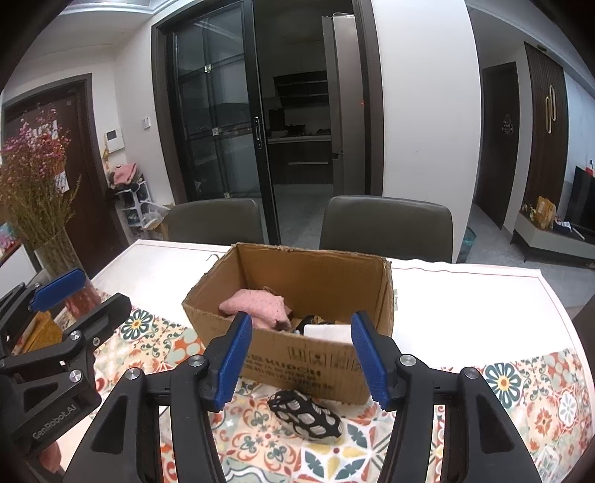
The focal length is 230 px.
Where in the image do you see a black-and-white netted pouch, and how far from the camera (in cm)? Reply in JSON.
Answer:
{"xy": [305, 412], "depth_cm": 20.2}

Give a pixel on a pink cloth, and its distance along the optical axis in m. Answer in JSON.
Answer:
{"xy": [257, 306], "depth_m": 0.306}

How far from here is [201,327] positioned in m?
0.245

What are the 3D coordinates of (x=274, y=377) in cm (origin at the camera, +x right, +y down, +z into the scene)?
(-3.4, 15.6, 26.3)

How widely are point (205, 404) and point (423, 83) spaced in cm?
137.9

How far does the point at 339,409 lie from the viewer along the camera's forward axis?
0.258m

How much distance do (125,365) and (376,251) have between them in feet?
2.137

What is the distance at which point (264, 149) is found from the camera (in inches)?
53.13

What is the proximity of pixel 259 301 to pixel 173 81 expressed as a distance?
1.832m

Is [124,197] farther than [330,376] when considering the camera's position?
Yes

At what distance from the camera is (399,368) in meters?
0.071

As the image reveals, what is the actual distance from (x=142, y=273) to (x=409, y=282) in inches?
28.27

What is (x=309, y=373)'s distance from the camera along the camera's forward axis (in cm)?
22.8

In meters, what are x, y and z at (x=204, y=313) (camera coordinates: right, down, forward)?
(-0.104, 0.061, 0.226)

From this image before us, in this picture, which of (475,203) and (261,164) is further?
(475,203)

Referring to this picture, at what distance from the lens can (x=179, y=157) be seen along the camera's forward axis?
150.2 cm

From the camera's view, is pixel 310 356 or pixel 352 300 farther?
pixel 352 300

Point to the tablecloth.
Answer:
[521, 390]

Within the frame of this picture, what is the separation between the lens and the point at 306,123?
3035 millimetres

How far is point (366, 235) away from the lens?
1.951 ft

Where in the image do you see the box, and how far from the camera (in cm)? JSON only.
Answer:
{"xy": [316, 353], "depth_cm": 19.9}
